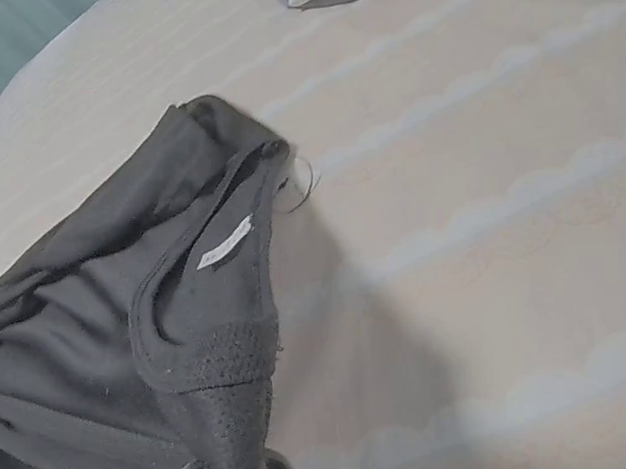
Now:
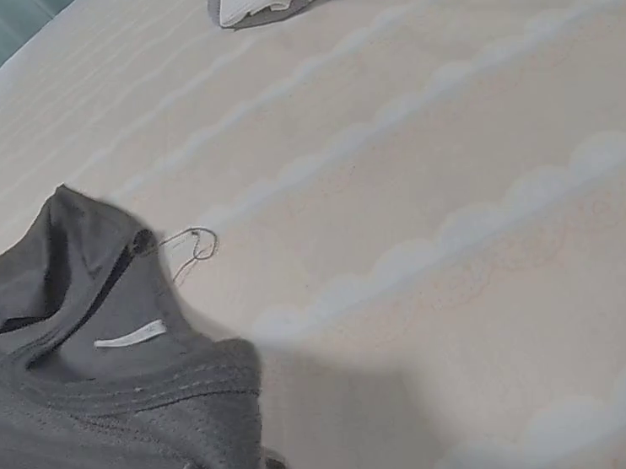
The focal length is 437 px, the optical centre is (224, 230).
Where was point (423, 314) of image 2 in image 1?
[495, 262]
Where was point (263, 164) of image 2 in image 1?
[338, 131]
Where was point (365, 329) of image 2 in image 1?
[441, 275]
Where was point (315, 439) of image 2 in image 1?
[394, 373]
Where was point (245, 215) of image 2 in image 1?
[322, 177]
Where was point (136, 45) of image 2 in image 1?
[197, 24]
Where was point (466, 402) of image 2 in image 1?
[535, 338]
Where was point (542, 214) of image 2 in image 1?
[600, 179]
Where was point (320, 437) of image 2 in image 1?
[399, 371]
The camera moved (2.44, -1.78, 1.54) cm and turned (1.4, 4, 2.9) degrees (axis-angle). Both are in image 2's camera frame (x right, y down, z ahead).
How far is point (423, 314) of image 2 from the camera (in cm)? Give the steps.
Match in image 1: (495, 262)
Lens distortion: too large to triangulate
Depth ≈ 14.3 cm
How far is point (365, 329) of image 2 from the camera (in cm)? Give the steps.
Match in image 1: (441, 275)
Lens distortion: too large to triangulate
Depth ≈ 15.3 cm
